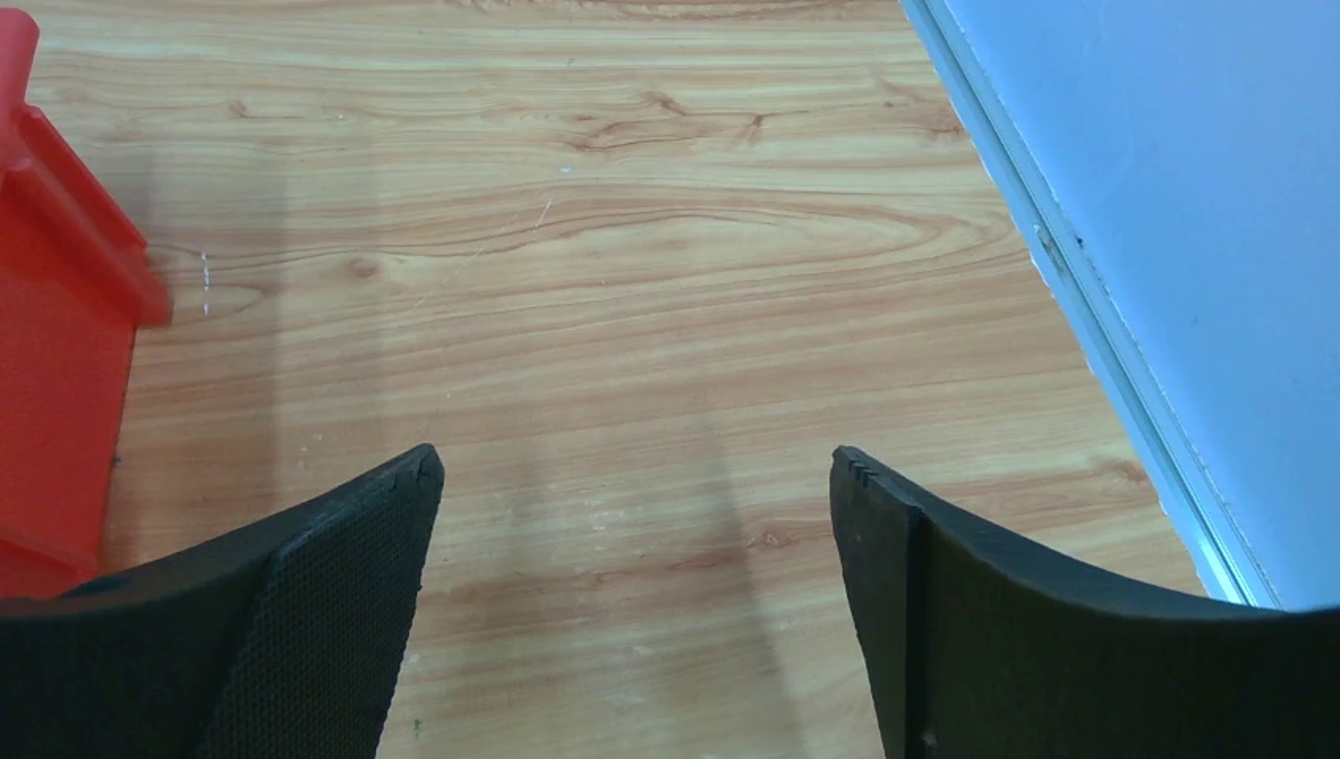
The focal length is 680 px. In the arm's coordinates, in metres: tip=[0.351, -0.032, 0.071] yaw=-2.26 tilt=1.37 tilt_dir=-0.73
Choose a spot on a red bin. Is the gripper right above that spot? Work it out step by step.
Red bin: at (81, 291)
Where the gripper would land: (609, 536)
Gap right in the image ≈ -0.142 m
Gap up in the image ≈ 0.049 m
Image right, in the arm's axes = (cos(yaw), sin(yaw)) = (cos(-2.26), sin(-2.26)) = (-0.636, -0.772)
Image up, in the arm's axes = (-sin(yaw), cos(yaw)) = (0.772, -0.636)
Move = gap right × image right + gap up × image up = -0.142 × (-0.636, -0.772) + 0.049 × (0.772, -0.636) = (0.128, 0.078) m
New position = tip + move = (0.351, -0.032) + (0.128, 0.078) = (0.479, 0.046) m
Length of the move = √(0.128² + 0.078²) = 0.150 m
Lined up (within 0.02 m)? 0.150 ≥ 0.02, so no
